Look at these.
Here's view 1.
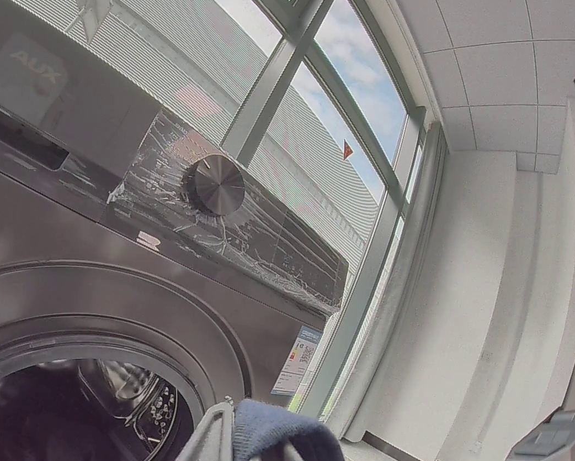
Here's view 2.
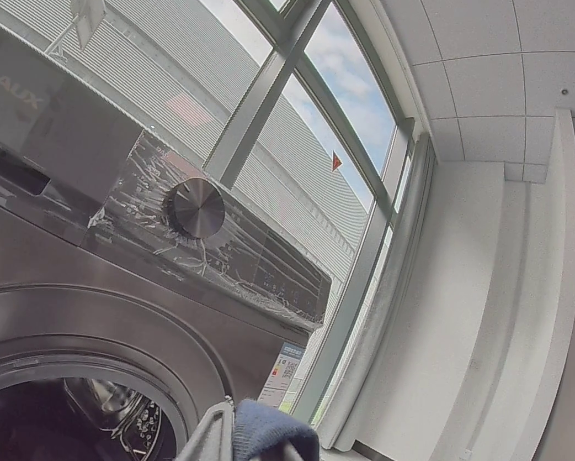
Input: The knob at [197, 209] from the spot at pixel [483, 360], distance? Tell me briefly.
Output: Just about 273.2 centimeters.
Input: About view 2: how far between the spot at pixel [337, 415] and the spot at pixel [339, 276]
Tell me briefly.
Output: Around 105.4 centimeters, point to point.
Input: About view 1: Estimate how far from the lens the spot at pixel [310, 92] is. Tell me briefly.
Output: 152.0 centimeters.
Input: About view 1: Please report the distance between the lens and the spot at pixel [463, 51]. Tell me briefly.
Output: 178.8 centimeters.
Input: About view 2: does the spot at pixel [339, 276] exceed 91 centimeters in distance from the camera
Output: Yes
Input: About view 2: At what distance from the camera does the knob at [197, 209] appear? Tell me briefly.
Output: About 26.1 centimeters from the camera.
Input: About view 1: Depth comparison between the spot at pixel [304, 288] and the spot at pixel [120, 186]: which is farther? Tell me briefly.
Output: It's the spot at pixel [304, 288].
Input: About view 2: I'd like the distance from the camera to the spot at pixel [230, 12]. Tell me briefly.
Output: 116.2 centimeters.
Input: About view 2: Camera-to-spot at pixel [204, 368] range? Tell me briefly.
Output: 30.3 centimeters from the camera.
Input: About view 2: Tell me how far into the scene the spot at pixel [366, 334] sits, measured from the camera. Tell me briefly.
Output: It's 214.3 centimeters away.
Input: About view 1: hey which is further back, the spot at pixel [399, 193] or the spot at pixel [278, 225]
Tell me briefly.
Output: The spot at pixel [399, 193] is more distant.
